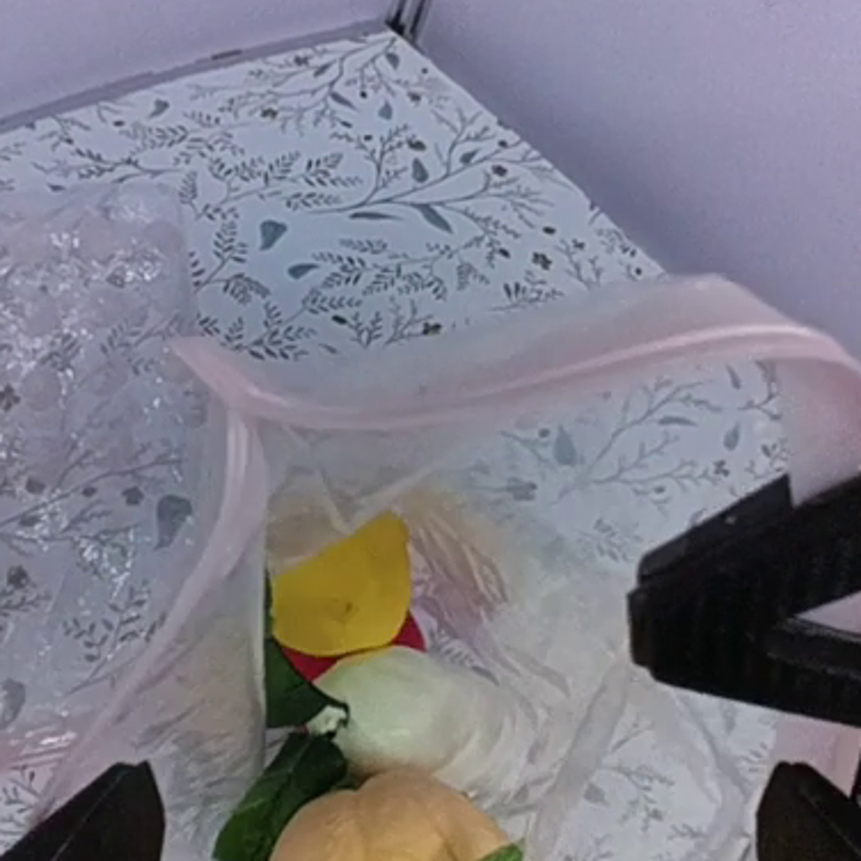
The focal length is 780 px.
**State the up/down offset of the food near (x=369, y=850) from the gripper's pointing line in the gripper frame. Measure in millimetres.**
99 down

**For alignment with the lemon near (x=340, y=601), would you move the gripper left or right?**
left

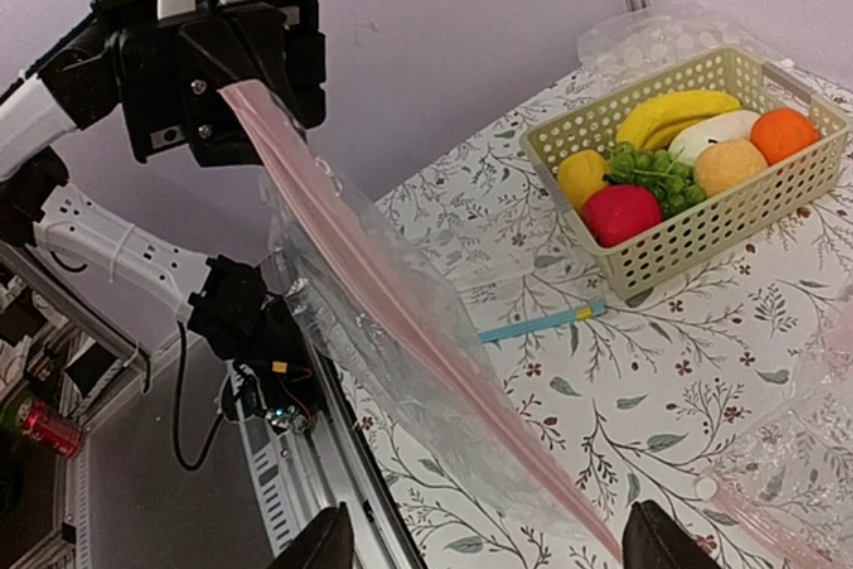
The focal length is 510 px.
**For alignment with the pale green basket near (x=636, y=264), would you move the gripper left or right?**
right

